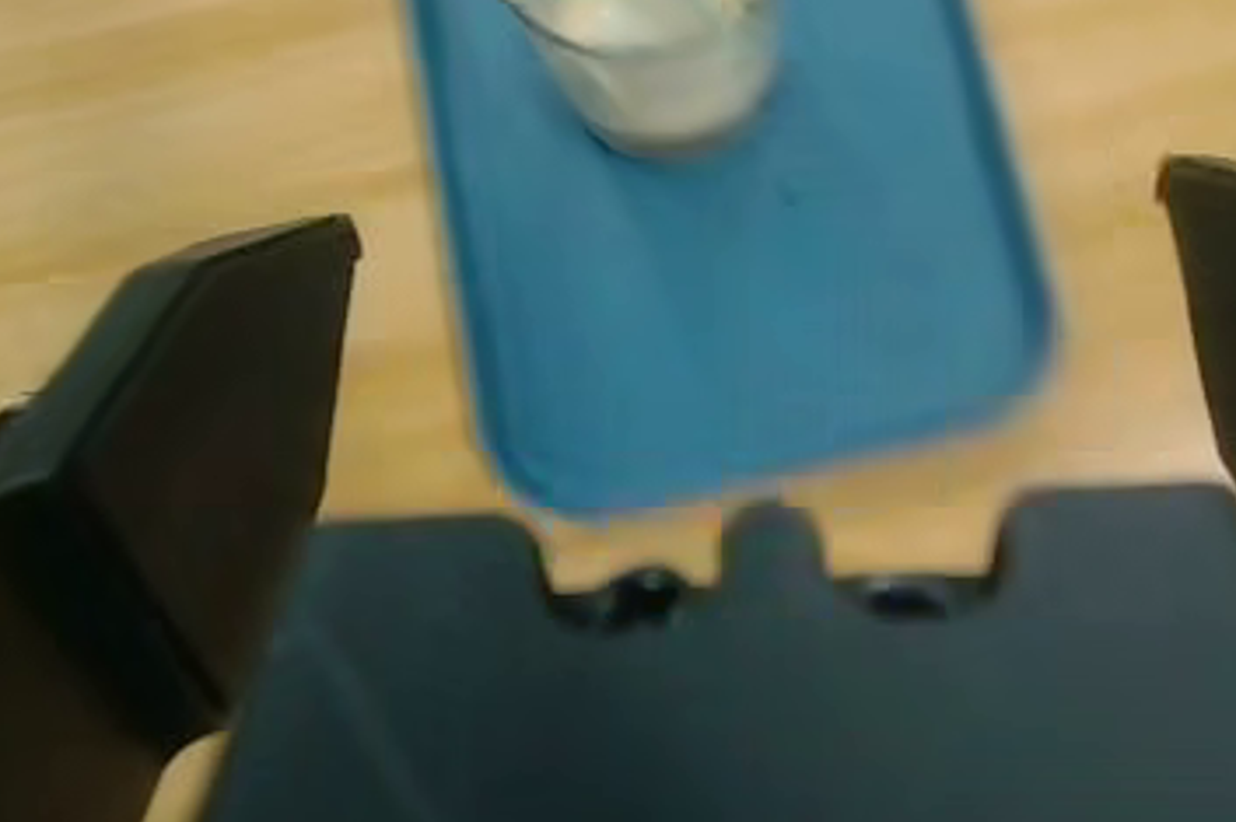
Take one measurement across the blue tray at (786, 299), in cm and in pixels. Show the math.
Actual size ~ 17.0 cm
Edge pixels: (443, 184), (978, 58)
Size in pixels = sqrt((978 - 443)**2 + (184 - 58)**2) = 550 px
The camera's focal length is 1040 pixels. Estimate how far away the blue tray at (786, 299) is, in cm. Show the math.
Distance from the camera = focal length * actual size / size in pixels = 1040 * 17.0 / 550 = 32.1 cm
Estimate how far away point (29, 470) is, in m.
0.072
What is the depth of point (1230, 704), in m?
0.049
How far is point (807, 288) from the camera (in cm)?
31.1
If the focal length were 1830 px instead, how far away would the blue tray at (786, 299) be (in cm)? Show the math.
Distance from the camera = focal length * actual size / size in pixels = 1830 * 17.0 / 550 = 56.6 cm
